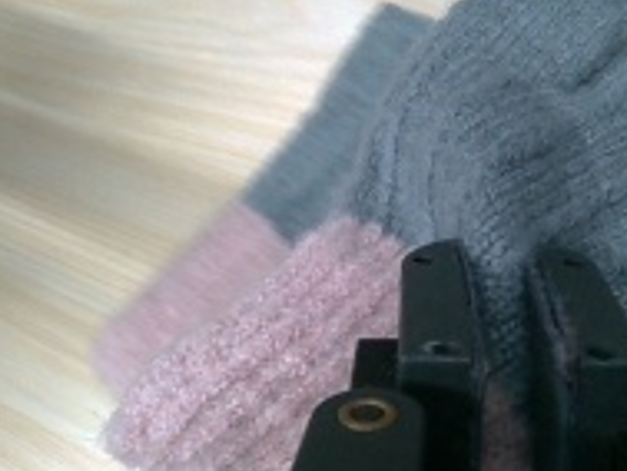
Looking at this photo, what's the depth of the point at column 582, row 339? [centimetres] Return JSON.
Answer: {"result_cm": 6.6}
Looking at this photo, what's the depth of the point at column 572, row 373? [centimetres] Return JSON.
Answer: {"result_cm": 6.3}
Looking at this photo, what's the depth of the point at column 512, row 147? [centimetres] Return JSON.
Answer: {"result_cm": 9.9}
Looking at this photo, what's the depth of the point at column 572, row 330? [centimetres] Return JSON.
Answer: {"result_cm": 6.8}
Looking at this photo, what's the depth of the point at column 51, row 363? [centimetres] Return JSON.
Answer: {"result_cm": 20.5}
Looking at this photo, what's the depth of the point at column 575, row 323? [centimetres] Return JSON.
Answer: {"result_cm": 6.9}
